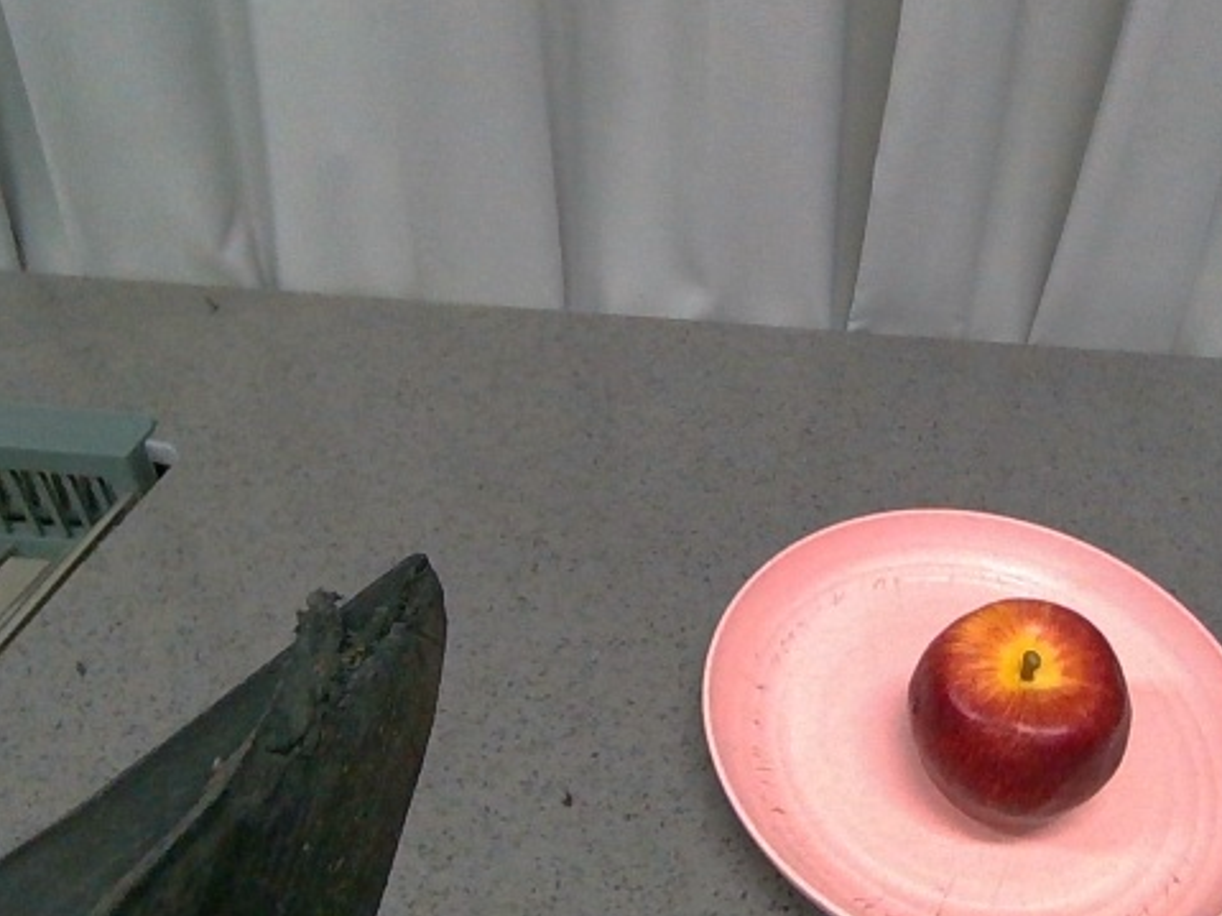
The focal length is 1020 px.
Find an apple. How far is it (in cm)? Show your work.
Position in the image: (1021, 710)
Edge pixels: (980, 607), (1060, 808)
Span in the image = √((1060 − 980)² + (808 − 607)²) = 216 px
True span ≈ 7.5 cm
Distance = focal length × true span / span in the image = 1020 × 7.5 / 216 = 35.4 cm
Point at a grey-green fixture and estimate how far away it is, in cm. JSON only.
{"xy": [39, 491], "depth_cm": 58.2}
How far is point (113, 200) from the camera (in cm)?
70.3
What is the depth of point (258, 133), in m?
0.684
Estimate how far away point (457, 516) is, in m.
0.536
